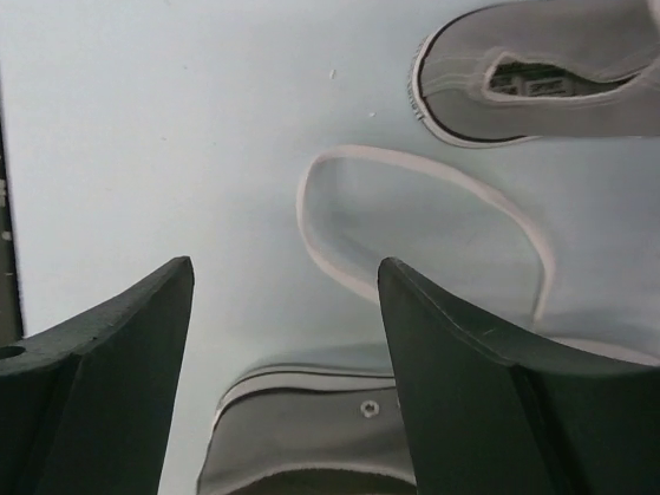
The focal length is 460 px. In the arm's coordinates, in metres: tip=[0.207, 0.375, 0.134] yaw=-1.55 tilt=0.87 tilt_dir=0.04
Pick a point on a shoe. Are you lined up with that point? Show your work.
Shoe: at (563, 66)
Going straight down, the gripper lands at: (293, 240)
Offset right in the picture ≈ 0.123 m
Offset up in the picture ≈ 0.080 m
Picture right, in the arm's axes = (cos(yaw), sin(yaw)) = (cos(-1.55), sin(-1.55)) = (0.021, -1.000)
Picture up, in the arm's axes = (-sin(yaw), cos(yaw)) = (1.000, 0.021)
Move = offset right × picture right + offset up × picture up = 0.123 × (0.021, -1.000) + 0.080 × (1.000, 0.021) = (0.083, -0.121) m
New position = tip + move = (0.207, 0.375) + (0.083, -0.121) = (0.290, 0.254) m
Distance to move = √(0.083² + (-0.121)²) = 0.147 m
Lined up (within 0.02 m)? 0.147 ≥ 0.02, so no
